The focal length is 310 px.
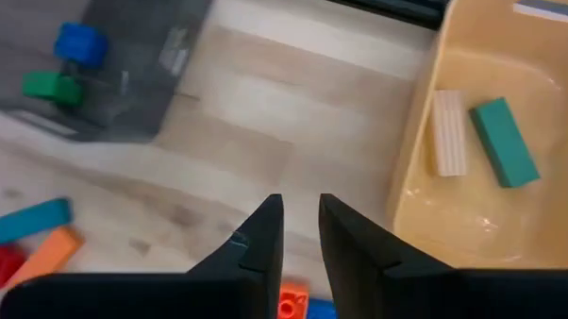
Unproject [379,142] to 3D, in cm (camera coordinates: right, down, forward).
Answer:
(8.6, -1.6, 27.7)

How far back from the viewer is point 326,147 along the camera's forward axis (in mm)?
280

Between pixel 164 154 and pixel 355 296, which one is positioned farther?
pixel 164 154

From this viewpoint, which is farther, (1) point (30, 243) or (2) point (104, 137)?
(1) point (30, 243)

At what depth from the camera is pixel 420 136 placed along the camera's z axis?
19.5cm

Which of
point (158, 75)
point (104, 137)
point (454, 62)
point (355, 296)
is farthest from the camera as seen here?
point (454, 62)

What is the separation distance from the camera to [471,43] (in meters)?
0.264

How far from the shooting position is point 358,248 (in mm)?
69

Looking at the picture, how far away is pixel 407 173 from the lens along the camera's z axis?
195mm

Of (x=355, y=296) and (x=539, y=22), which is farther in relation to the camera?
(x=539, y=22)

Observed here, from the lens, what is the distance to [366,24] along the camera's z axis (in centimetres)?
28.7

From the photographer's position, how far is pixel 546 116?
0.264m

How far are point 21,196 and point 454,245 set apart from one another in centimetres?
41.0

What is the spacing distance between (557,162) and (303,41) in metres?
0.240

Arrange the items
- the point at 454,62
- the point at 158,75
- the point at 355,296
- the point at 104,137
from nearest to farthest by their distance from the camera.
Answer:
the point at 355,296
the point at 104,137
the point at 158,75
the point at 454,62

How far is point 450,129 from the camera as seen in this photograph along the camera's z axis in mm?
257

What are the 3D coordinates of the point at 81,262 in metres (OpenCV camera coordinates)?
(-0.194, 0.099, 0.287)

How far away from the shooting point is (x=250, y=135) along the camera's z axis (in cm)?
28.6

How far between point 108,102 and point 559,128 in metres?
0.409

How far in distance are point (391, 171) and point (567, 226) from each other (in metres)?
0.132

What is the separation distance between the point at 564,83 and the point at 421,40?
12.1 cm

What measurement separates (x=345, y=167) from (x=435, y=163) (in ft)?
0.244

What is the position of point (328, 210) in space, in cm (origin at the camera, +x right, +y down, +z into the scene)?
(1.3, 1.5, 9.0)
